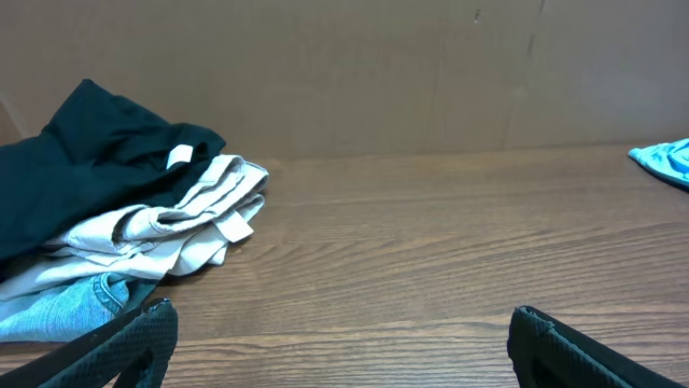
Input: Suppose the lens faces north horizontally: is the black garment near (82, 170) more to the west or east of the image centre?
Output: west
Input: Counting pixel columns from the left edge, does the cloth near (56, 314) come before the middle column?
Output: yes
